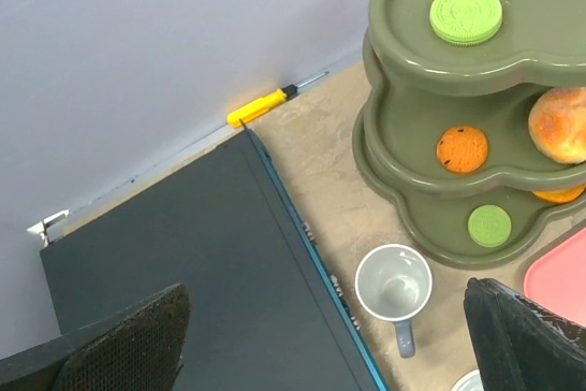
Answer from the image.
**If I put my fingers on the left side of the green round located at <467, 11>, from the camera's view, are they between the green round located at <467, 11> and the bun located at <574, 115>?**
No

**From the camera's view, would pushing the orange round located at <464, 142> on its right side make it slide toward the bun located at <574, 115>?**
No

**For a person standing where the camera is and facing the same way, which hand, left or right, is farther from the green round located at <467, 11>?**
Left

